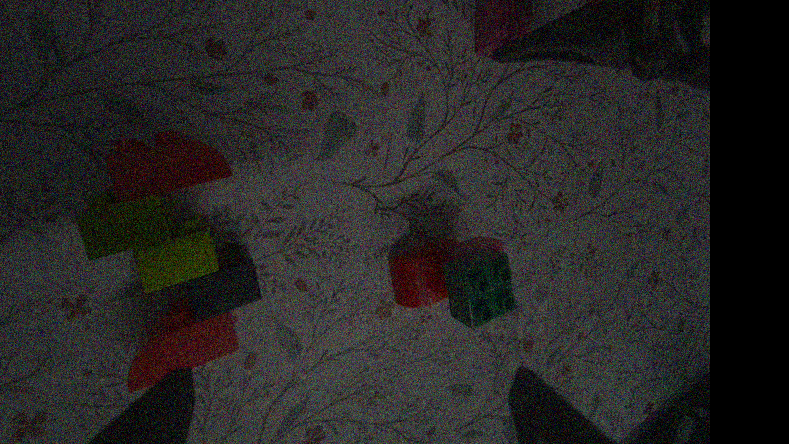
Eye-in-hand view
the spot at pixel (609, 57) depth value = 0.180 metres
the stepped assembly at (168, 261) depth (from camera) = 0.144 metres
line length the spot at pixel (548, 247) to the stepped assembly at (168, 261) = 0.284 metres
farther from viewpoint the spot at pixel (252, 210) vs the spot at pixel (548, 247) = the spot at pixel (548, 247)
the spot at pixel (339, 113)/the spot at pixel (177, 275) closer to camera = the spot at pixel (177, 275)
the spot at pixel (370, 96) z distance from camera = 0.206 metres
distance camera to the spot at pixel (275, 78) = 0.182 metres
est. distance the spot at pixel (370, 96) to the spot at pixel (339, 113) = 0.025 metres
